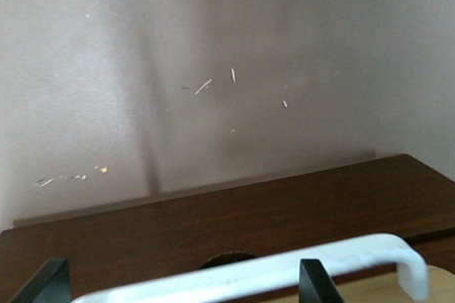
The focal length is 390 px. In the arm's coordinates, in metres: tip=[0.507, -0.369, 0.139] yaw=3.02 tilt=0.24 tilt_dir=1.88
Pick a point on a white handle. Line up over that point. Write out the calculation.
White handle: pixel (147, 299)
Spot straight below the gripper: (175, 143)
Error right in the picture ≈ -0.017 m
Error up in the picture ≈ -0.010 m
Picture right, in the arm's axes = (cos(yaw), sin(yaw)) = (cos(3.02), sin(3.02)) = (-0.993, 0.121)
Picture up, in the arm's axes = (-sin(yaw), cos(yaw)) = (-0.121, -0.993)
Move = error right * picture right + error up * picture up = -0.017 * (-0.993, 0.121) + (-0.010) * (-0.121, -0.993) = (0.018, 0.008) m
New position = tip + move = (0.507, -0.369) + (0.018, 0.008) = (0.525, -0.361) m
Length of the move = sqrt(0.018^2 + 0.008^2) = 0.01970 m
Already lined up (within 0.02 m)? 0.01970 < 0.02, so yes
